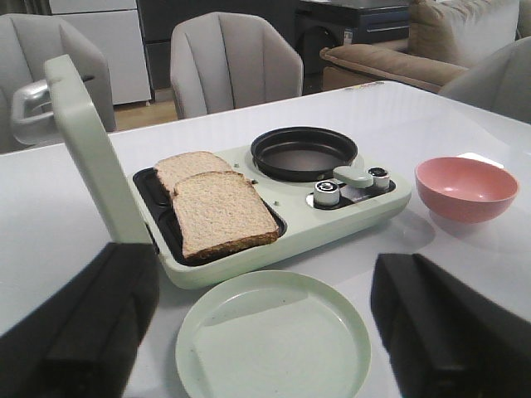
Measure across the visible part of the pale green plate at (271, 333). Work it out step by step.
True size: about 18.3 cm
Edge pixels: (178, 334), (367, 334)
Size in pixels = 367 - 178 = 189 px
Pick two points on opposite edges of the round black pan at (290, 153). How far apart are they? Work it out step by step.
True size: about 15.8 cm
Edge pixels: (252, 154), (356, 154)
Size in pixels = 356 - 252 = 104 px
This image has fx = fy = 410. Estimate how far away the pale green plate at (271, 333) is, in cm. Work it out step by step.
Depth = focal length * true size / size in pixels = 410 * 18.3 / 189 = 39.7 cm
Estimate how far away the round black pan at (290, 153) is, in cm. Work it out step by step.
Depth = focal length * true size / size in pixels = 410 * 15.8 / 104 = 62.3 cm
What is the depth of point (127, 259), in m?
0.10
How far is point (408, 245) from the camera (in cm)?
53.8
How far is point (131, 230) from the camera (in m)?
0.36
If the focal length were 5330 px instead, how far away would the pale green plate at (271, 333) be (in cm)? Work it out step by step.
Depth = focal length * true size / size in pixels = 5330 * 18.3 / 189 = 516.1 cm
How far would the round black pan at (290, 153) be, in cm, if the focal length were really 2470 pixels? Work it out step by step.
Depth = focal length * true size / size in pixels = 2470 * 15.8 / 104 = 375.2 cm
